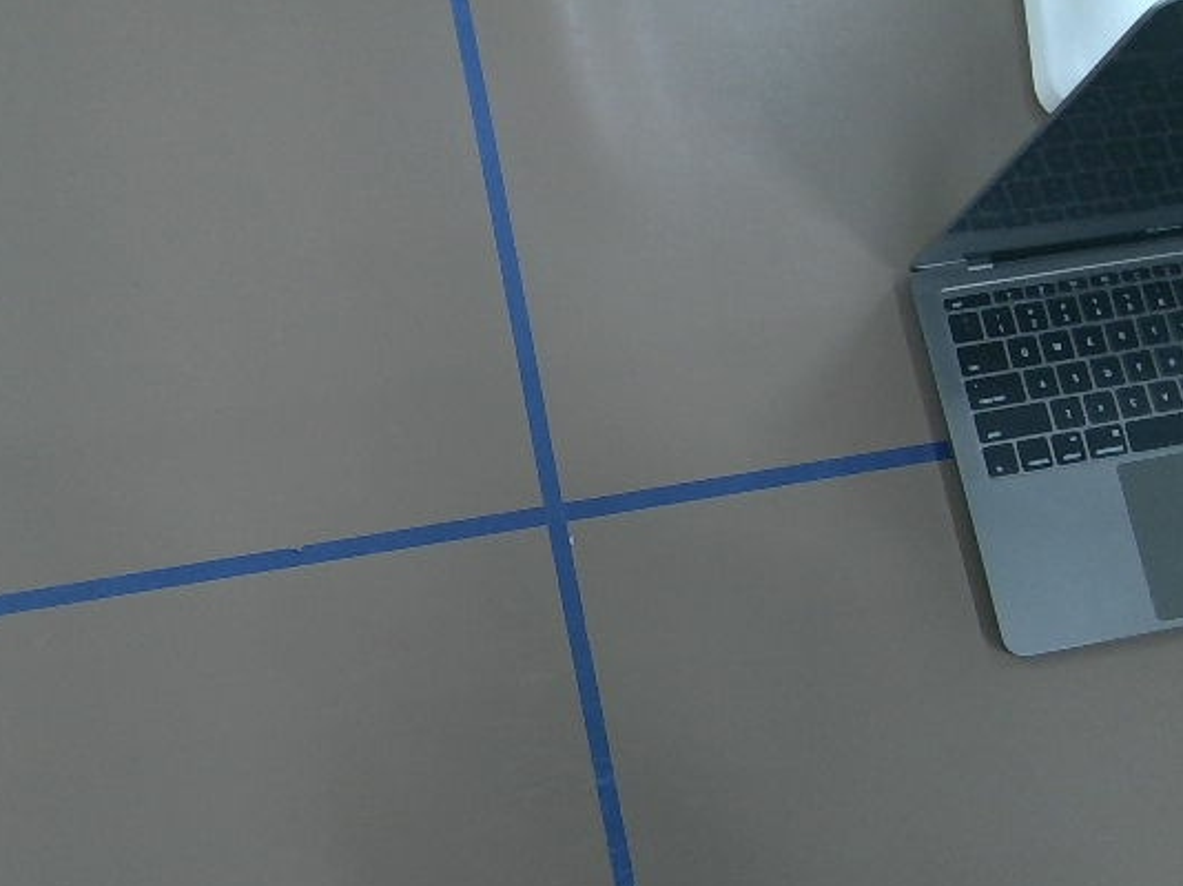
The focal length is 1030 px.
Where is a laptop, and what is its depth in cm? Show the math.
Location: (1053, 289)
Edges: (1050, 120), (1050, 650)
Size in pixels = 650 - 120 = 530 px
Real size: about 26.2 cm
Depth = focal length * real size / size in pixels = 1030 * 26.2 / 530 = 50.9 cm
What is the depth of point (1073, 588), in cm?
53.7
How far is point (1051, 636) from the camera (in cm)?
53.2
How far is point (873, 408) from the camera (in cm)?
55.3
